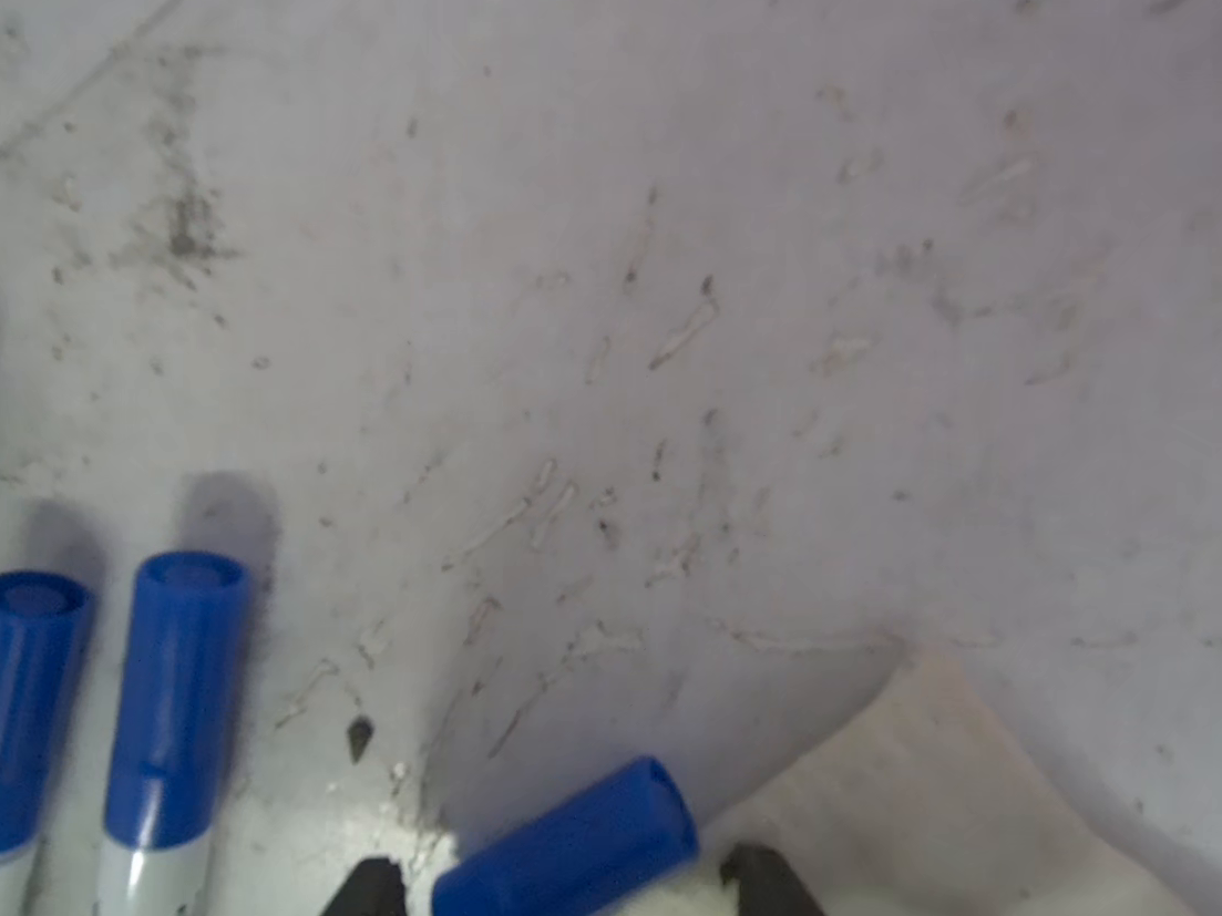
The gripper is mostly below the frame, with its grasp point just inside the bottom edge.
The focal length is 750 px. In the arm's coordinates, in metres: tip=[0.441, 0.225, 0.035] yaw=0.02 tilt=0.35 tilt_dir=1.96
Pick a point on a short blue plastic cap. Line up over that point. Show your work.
Short blue plastic cap: at (614, 839)
Going straight down, the gripper lands at: (554, 885)
Gap right in the picture: about 0.008 m
Gap up in the picture: about 0.005 m
Picture right, in the arm's axes = (cos(yaw), sin(yaw)) = (cos(0.02), sin(0.02)) = (1.000, 0.020)
Picture up, in the arm's axes = (-sin(yaw), cos(yaw)) = (-0.020, 1.000)
Move = gap right * picture right + gap up * picture up = 0.008 * (1.000, 0.020) + 0.005 * (-0.020, 1.000) = (0.008, 0.005) m
New position = tip + move = (0.441, 0.225) + (0.008, 0.005) = (0.449, 0.230) m
Length of the move = sqrt(0.008^2 + 0.005^2) = 0.009 m
Already lined up (within 0.02 m)? 0.009 < 0.02, so yes
